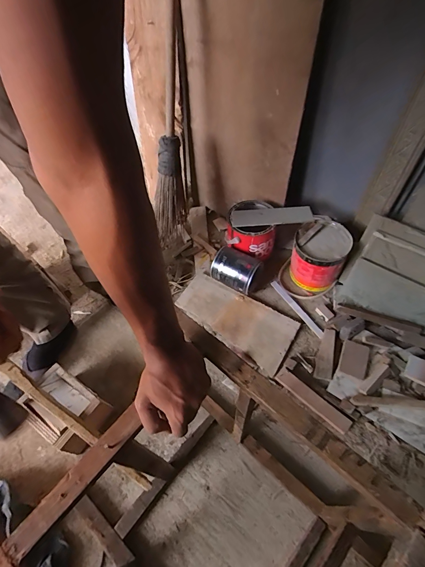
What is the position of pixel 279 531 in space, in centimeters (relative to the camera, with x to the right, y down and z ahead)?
(13.6, 50.2, 62.7)

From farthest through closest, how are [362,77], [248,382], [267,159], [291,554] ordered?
[267,159]
[362,77]
[291,554]
[248,382]

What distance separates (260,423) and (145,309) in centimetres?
56.2

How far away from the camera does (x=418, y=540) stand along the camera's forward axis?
315mm

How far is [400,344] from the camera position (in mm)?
820

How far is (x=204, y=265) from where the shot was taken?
1.008 m

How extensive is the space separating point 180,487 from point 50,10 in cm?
78.2

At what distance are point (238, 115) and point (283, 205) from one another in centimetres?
28.6

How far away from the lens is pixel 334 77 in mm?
739

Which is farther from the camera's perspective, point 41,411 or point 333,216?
point 333,216

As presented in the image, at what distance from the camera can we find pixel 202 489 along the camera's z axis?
670 mm

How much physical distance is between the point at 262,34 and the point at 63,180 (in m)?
0.753

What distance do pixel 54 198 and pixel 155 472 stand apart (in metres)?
0.525

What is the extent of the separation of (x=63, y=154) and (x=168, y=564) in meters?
0.754

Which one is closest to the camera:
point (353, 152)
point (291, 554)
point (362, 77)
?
point (291, 554)

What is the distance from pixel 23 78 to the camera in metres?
0.161

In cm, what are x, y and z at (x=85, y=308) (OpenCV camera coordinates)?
(-40.7, 8.0, 99.7)

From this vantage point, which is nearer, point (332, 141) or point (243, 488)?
point (243, 488)

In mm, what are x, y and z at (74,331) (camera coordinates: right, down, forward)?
(-405, 141, 907)

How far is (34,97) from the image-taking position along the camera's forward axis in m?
0.167

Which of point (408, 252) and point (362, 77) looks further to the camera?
point (408, 252)

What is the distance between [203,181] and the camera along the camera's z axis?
110.0cm

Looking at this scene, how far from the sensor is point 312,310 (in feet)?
2.980
